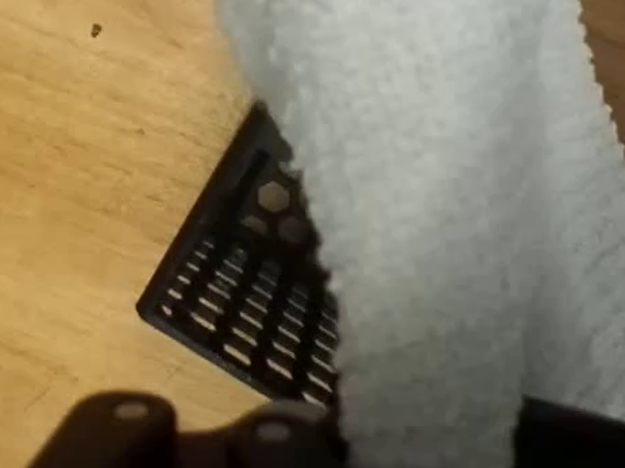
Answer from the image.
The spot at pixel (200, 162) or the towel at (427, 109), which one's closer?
the towel at (427, 109)
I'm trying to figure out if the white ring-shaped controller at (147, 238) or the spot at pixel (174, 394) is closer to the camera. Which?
white ring-shaped controller not found
